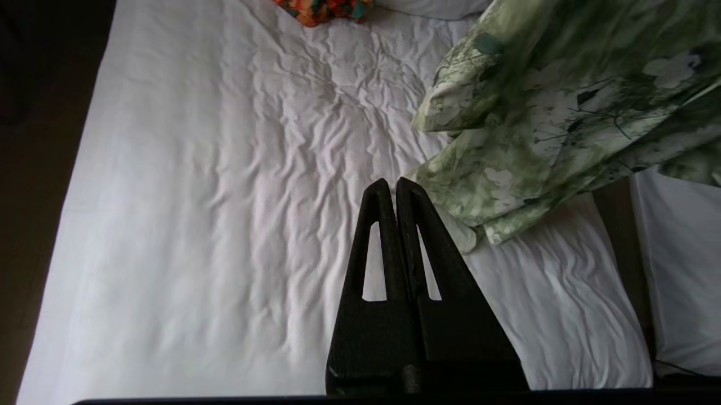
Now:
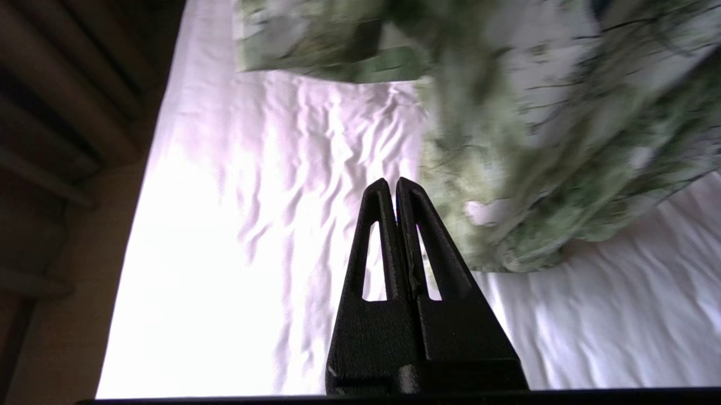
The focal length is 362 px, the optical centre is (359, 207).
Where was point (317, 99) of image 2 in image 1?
[272, 87]
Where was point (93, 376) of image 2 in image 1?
out of view
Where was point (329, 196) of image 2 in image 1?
[285, 175]
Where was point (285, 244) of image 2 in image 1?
[244, 215]
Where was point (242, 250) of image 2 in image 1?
[202, 217]
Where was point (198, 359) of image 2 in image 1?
[159, 316]
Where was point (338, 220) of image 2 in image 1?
[292, 196]
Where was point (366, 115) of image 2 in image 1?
[317, 108]
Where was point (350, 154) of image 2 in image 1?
[303, 141]
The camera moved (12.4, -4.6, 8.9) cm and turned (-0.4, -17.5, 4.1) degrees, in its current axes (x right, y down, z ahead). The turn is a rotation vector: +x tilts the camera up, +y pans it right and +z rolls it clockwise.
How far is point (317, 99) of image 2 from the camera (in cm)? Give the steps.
Match in image 1: (272, 87)
Lens distortion: small
Corrected for the turn = (272, 87) rotated by (0.4, 17.5, -4.1) degrees = (376, 90)
Shift in x = 376 − 317 = 59 px
Pixels from centre = 376 − 359 = 17 px
Depth = (focal length × move right − pixels from centre × move ahead) / shift = (362 × 12.4 − 17 × 8.9) / 59 = (4488.8 − 151.3) / 59 = 4337.5 / 59 = 73.5 cm
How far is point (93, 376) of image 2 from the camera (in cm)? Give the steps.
Match in image 1: out of view, so can't triangulate
Estimated depth ≈ 109.1 cm
